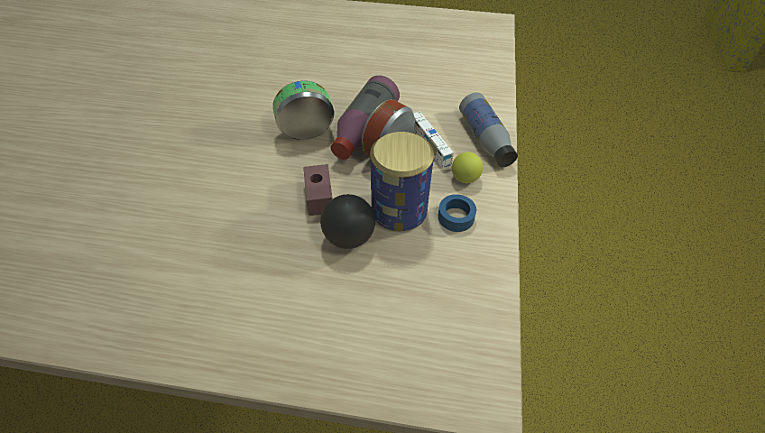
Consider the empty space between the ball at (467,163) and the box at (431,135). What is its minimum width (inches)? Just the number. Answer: 0.4
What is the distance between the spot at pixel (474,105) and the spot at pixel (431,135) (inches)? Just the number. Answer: 3.3
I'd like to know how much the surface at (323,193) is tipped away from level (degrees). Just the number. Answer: 1
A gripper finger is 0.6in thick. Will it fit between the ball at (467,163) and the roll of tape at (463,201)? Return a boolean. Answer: True
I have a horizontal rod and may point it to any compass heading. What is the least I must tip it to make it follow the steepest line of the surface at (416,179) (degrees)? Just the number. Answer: 90
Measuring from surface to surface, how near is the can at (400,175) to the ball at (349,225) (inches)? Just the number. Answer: 0.3
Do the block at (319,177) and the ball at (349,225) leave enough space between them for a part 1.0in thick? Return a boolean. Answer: False
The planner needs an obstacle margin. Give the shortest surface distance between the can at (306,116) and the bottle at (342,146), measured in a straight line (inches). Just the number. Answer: 0.4
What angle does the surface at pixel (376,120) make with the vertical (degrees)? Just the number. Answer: 56
